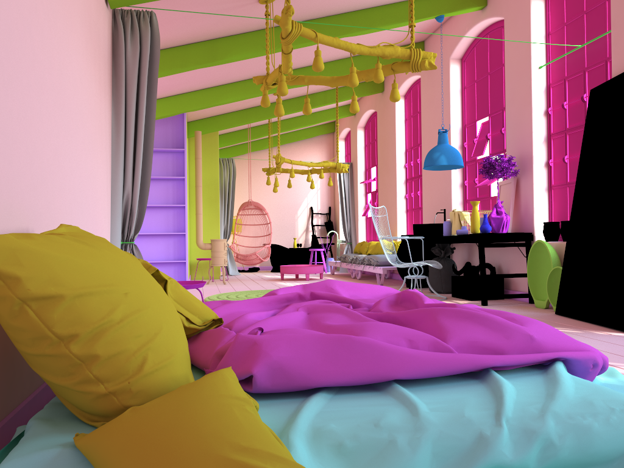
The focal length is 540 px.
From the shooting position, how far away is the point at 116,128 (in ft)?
14.8

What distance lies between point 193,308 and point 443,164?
16.8ft

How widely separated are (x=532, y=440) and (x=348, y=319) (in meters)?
0.95

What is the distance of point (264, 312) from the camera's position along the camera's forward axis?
2563 millimetres

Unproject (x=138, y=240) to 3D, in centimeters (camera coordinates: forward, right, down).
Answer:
(915, -295, 0)

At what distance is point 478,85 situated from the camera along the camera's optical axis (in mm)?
7858

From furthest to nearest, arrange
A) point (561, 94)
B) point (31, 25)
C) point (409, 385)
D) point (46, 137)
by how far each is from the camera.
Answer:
point (561, 94), point (46, 137), point (31, 25), point (409, 385)

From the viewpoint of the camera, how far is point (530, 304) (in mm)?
6065

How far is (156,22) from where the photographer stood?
15.4 feet

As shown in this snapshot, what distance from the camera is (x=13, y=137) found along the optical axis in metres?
2.09

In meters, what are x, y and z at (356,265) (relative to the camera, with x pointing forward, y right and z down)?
(10.31, 0.84, 0.48)

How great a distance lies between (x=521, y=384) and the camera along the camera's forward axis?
1897 mm

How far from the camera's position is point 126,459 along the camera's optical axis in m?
1.23

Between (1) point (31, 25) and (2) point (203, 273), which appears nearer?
(1) point (31, 25)

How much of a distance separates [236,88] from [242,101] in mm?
1388

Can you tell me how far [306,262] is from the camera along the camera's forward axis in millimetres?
13776

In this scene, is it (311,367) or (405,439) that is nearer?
(405,439)

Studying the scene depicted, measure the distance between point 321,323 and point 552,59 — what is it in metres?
5.34

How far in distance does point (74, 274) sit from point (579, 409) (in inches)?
61.9

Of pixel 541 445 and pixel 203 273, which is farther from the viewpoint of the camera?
pixel 203 273

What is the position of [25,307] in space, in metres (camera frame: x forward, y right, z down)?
(1.41, -0.75, 0.17)

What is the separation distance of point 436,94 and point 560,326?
522 centimetres

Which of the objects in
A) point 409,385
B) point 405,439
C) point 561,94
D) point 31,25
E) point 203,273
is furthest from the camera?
point 203,273
